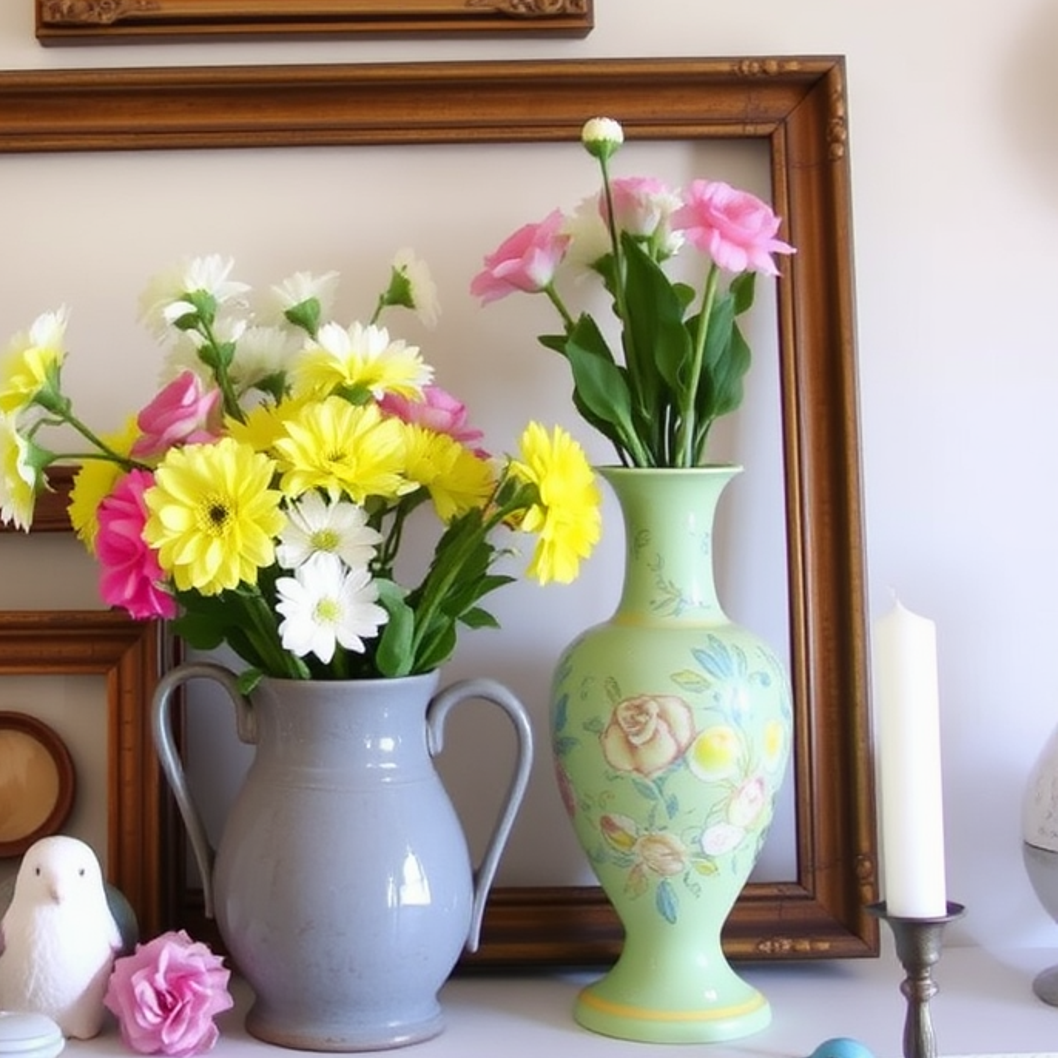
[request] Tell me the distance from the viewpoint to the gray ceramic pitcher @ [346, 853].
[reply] That's 4.7 ft.
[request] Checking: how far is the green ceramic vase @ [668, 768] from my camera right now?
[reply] It's about 4.8 ft away.
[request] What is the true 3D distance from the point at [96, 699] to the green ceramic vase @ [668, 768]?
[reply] approx 1.2 ft
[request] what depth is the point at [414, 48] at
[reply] About 5.5 ft.
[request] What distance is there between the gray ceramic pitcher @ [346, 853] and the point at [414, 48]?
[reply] About 1.9 ft, straight-line.
